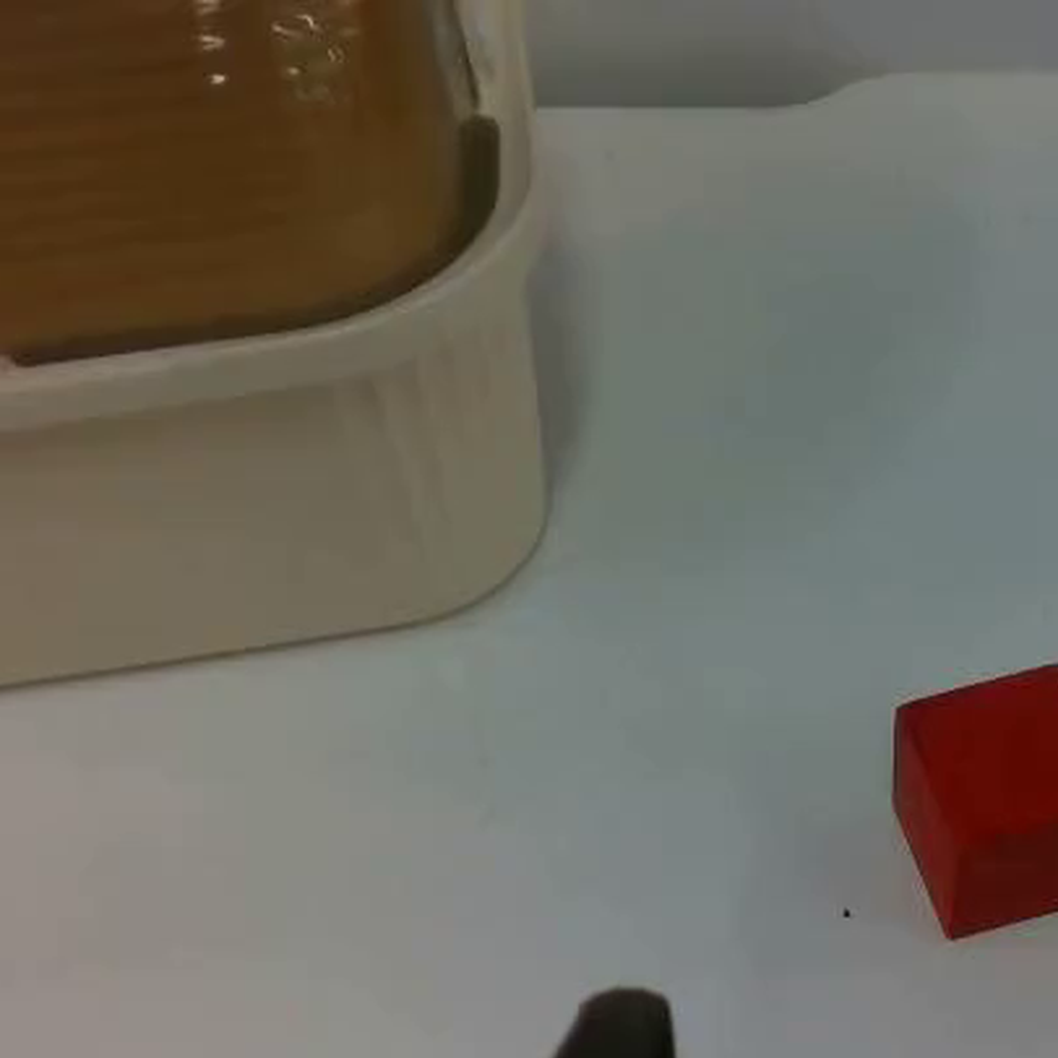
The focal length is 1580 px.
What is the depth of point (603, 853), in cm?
45.3
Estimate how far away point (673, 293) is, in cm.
63.8
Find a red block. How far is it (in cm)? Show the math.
Position in the image: (1015, 801)
Edge pixels: (982, 683), (1044, 912)
Span in pixels = sqrt((1044 - 982)^2 + (912 - 683)^2) = 237 px
Real span ≈ 6.4 cm
Depth = focal length * real span / span in pixels = 1580 * 6.4 / 237 = 42.7 cm
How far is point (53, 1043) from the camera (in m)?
0.422
